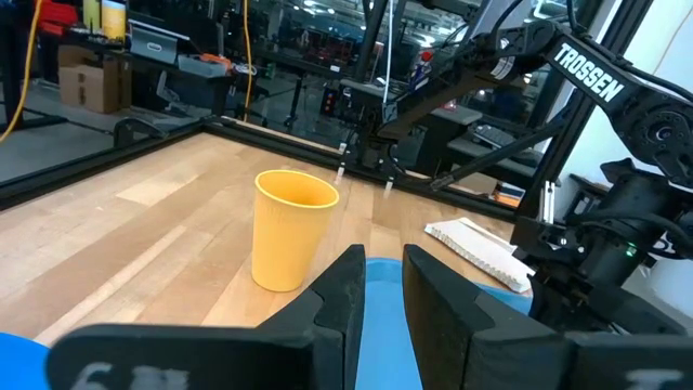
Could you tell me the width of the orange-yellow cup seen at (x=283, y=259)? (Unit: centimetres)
Around 7 cm across.

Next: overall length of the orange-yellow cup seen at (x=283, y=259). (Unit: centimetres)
Best guess, 13 cm.

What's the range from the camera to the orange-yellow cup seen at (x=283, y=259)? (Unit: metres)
I'd estimate 0.36 m.

